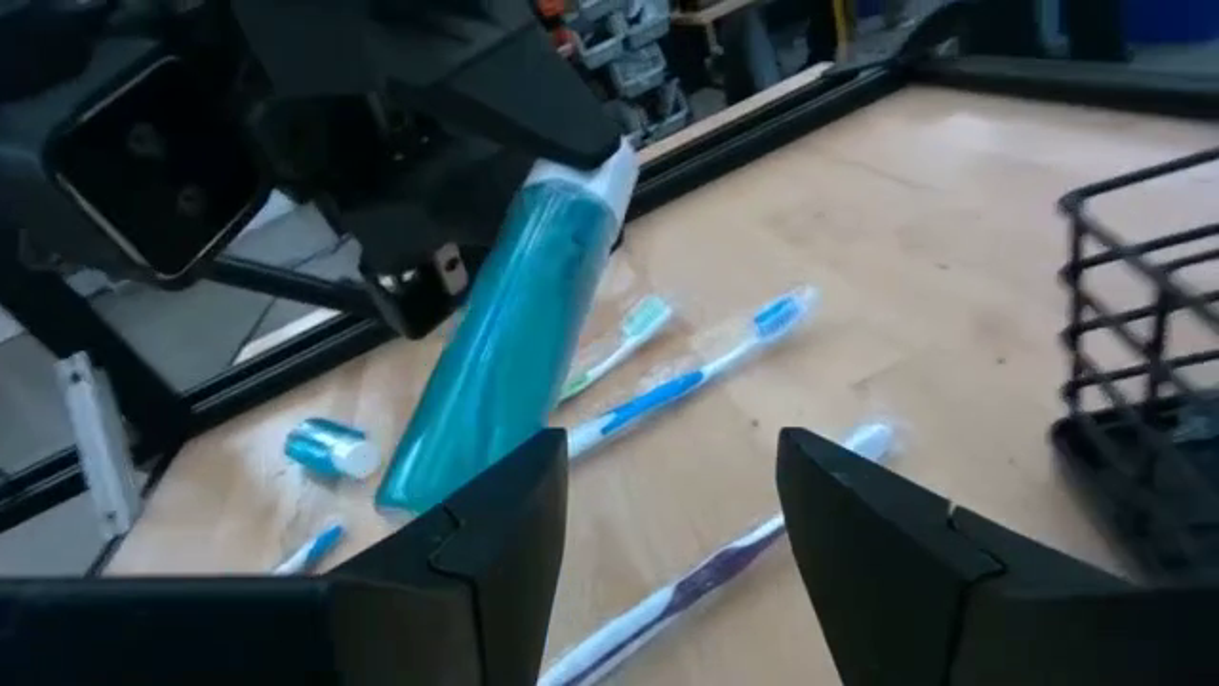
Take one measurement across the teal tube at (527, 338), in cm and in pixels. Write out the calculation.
True span ≈ 2.1 cm
Edge pixels: (467, 310), (571, 359)
Apparent span = √((571 - 467)² + (359 - 310)²) = 115 px
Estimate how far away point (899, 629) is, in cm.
6.9
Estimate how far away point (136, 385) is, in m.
0.513
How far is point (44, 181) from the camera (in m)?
0.133
